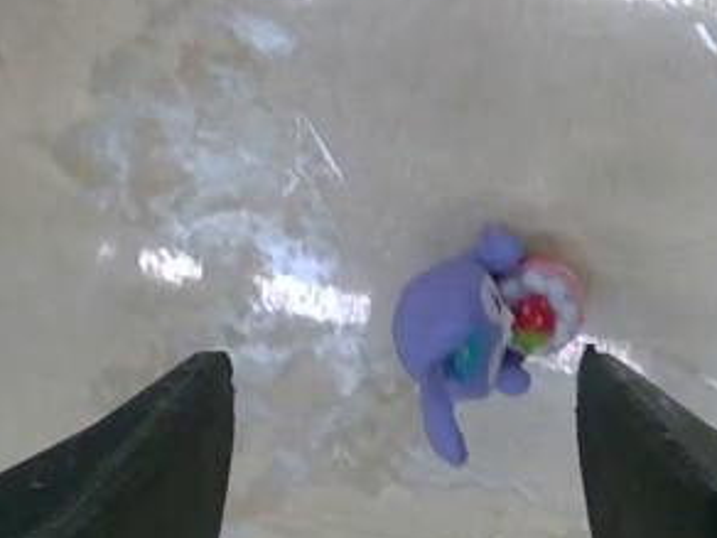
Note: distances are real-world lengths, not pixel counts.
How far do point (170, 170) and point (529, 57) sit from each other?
118 mm

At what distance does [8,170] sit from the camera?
1.069 ft

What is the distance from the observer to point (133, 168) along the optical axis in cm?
31.3

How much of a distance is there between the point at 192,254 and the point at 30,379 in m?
0.08

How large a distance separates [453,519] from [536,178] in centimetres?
11.3

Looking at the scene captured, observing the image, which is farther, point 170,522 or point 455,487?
point 455,487

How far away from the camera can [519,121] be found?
27.6 cm

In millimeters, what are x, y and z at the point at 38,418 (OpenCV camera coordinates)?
(-112, 52, 344)

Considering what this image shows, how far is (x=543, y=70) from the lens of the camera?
10.66 inches

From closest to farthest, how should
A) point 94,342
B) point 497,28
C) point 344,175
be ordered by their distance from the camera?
point 497,28
point 344,175
point 94,342

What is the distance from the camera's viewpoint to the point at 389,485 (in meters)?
0.31

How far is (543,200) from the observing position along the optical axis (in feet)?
0.92

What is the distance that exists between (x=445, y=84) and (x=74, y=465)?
203 mm

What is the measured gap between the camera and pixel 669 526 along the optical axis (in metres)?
0.09

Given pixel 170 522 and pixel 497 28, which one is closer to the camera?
pixel 170 522

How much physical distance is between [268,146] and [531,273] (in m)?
0.09

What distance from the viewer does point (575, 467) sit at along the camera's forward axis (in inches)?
11.56

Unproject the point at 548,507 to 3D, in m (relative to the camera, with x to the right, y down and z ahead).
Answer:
(0.059, 0.074, 0.299)

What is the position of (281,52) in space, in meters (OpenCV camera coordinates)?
(-0.023, -0.065, 0.291)

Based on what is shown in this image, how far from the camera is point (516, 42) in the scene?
0.27 meters

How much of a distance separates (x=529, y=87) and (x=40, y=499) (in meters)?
0.21

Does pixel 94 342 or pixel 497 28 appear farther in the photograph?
pixel 94 342

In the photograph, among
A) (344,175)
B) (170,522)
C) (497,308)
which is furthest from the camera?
(344,175)
